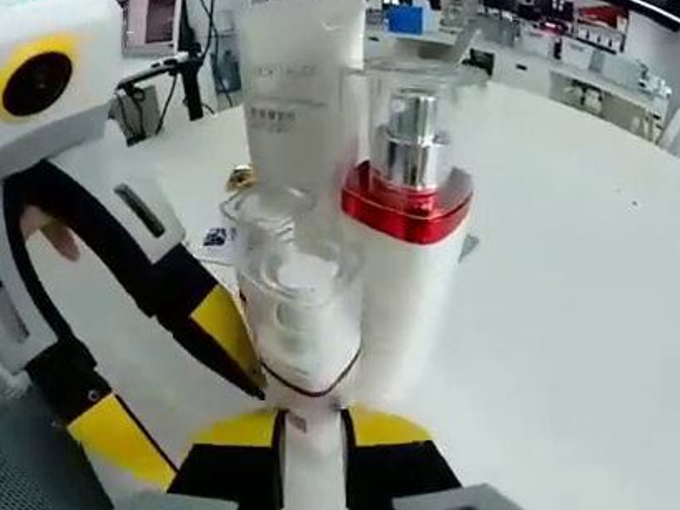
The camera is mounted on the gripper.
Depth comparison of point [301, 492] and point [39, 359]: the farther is point [301, 492].
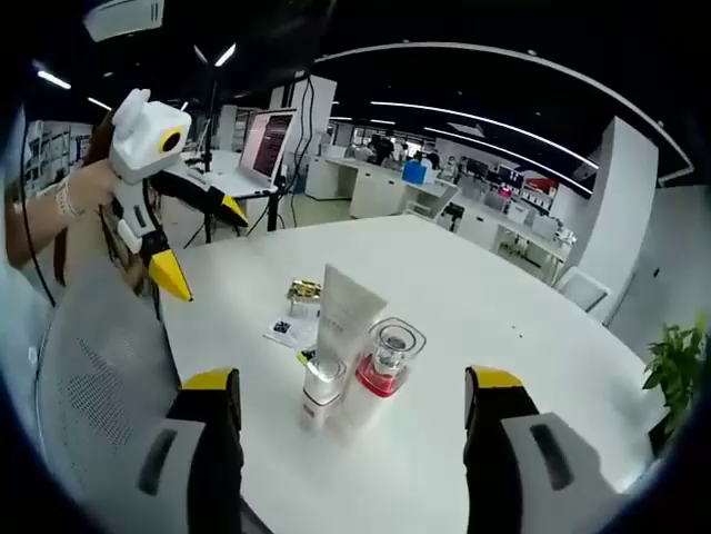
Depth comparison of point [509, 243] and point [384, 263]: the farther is point [509, 243].
